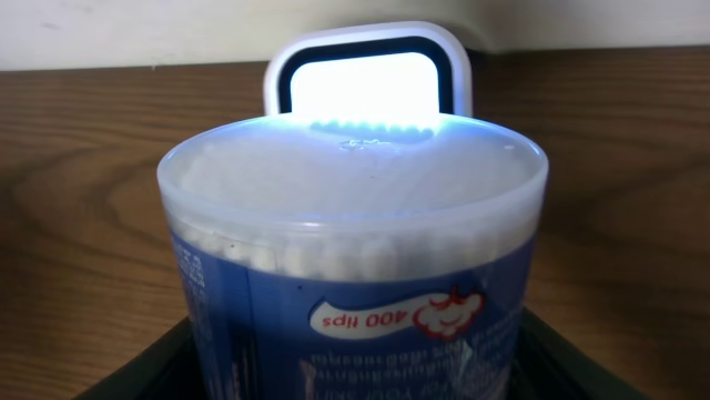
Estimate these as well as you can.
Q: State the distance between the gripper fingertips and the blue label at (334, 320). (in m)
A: 0.046 m.
